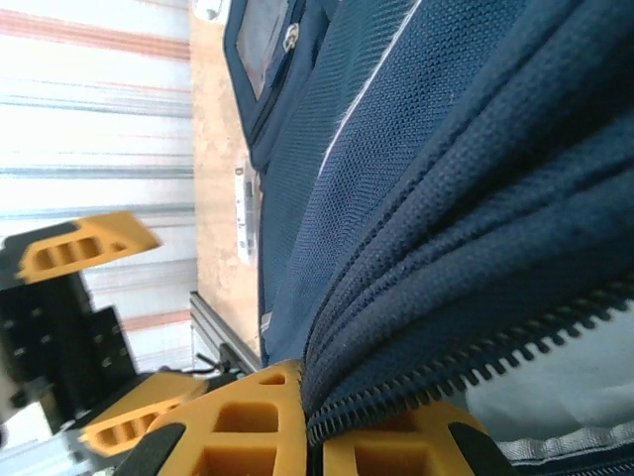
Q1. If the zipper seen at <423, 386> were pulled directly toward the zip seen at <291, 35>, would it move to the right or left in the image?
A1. left

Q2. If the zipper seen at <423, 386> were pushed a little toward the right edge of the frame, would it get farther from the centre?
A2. yes

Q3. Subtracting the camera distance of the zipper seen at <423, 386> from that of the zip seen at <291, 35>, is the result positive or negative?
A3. positive

